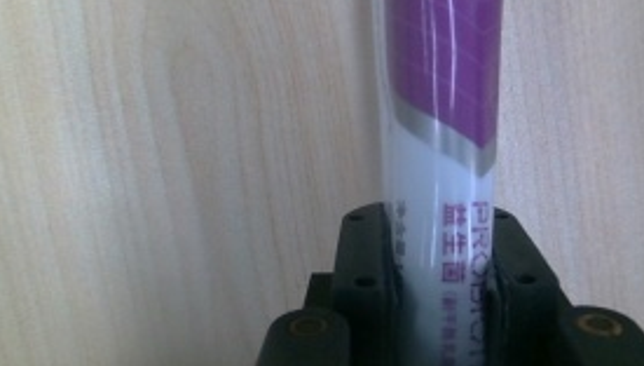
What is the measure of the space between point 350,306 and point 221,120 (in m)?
0.062

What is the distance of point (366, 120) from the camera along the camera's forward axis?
0.116 meters

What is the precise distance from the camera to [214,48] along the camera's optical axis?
11.9 centimetres

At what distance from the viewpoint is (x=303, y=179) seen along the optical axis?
0.392 ft

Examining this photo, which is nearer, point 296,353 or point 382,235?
point 296,353

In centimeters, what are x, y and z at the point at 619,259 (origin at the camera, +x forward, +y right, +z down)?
(11.1, 7.0, 1.8)

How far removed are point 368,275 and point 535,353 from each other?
2.8 centimetres

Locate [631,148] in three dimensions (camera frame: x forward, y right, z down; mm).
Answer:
(109, 70, -8)

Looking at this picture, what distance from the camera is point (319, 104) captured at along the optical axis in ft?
0.385

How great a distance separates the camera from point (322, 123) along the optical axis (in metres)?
0.118

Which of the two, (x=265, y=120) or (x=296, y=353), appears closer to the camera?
(x=296, y=353)

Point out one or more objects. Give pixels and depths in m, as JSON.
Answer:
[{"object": "toothpaste tube", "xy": [436, 76], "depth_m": 0.077}]

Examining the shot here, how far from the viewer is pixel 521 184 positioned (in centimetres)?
11.3

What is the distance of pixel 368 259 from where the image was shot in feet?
0.271

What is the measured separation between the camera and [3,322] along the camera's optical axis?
0.437 feet

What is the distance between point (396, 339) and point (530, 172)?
5.5cm

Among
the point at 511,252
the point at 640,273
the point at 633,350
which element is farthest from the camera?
the point at 640,273

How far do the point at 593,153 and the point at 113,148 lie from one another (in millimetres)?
111
